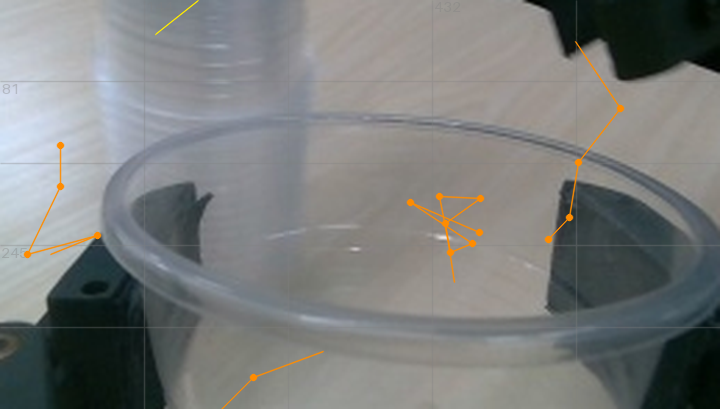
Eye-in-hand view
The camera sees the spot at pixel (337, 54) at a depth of 16.1 in.
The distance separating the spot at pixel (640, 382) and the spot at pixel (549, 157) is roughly 2.5 in.
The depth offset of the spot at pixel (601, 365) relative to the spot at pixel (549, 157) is -2.5 in.
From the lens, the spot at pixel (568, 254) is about 4.8 in away.
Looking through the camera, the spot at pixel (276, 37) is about 6.7 in away.
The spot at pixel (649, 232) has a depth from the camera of 3.7 in.
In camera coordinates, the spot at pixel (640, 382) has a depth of 2.8 in.
